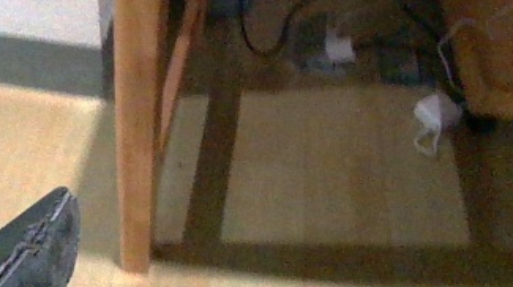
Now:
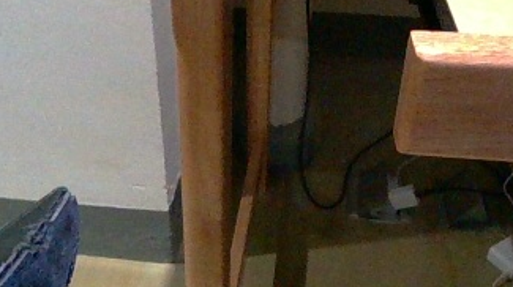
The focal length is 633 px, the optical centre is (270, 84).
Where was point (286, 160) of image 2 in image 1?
[226, 4]
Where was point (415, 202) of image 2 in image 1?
[352, 55]
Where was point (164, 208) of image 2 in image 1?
[97, 44]
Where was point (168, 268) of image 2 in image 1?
[98, 105]
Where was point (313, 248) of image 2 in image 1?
[246, 93]
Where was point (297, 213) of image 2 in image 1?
[233, 58]
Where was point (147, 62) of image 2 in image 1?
out of view
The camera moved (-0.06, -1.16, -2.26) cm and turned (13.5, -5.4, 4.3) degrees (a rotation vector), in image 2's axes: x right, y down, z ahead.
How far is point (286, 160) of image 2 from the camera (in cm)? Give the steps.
Same point in image 1: (226, 4)
Lens distortion: small
With the camera's turn undone = (226, 4) rotated by (-13.5, 5.4, -4.3) degrees = (286, 155)
Disparity in y = 155 - 160 = -5 px, too small to triangulate
Depth ≈ 116.0 cm
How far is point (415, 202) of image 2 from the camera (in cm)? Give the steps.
Same point in image 1: (352, 55)
Lens distortion: small
With the camera's turn undone = (352, 55) rotated by (-13.5, 5.4, -4.3) degrees = (419, 198)
Disparity in x = 419 - 415 = 4 px, too small to triangulate
Depth ≈ 110.4 cm
